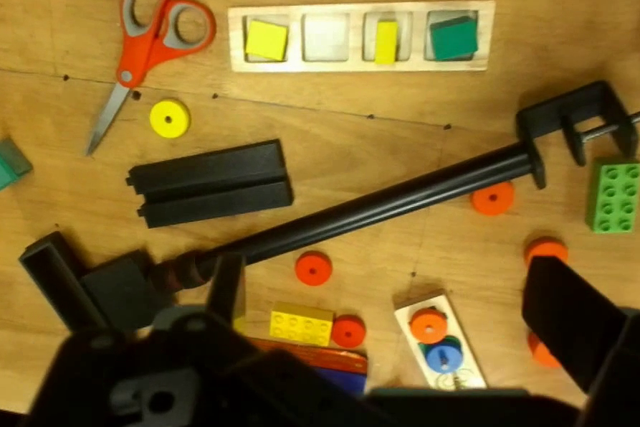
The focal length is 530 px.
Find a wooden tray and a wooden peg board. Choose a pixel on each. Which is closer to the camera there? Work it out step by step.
Wooden tray: pixel (295, 39), depth: about 44.7 cm
Wooden peg board: pixel (468, 361), depth: about 54.9 cm
Comparison: 44.7 < 54.9
Closer to the camera: wooden tray
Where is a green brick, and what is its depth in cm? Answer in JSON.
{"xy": [617, 197], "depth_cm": 44.0}
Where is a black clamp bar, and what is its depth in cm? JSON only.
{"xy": [373, 212], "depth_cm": 47.2}
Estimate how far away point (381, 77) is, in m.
0.456
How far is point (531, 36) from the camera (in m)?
0.424
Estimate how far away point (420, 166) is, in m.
0.483
